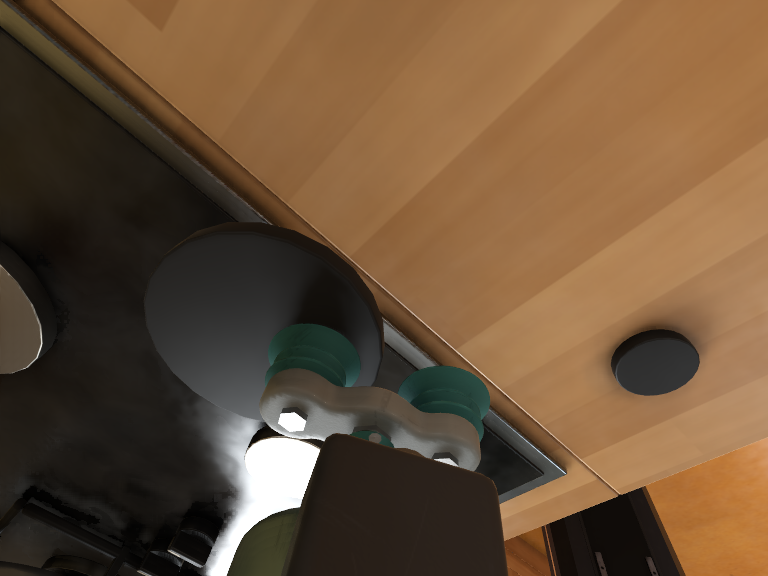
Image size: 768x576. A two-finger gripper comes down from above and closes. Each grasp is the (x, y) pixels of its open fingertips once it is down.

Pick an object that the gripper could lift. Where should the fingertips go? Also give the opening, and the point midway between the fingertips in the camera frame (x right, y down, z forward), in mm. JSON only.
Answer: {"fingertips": [[594, 383], [715, 333]], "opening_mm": 62, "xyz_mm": [142, 38, 226]}

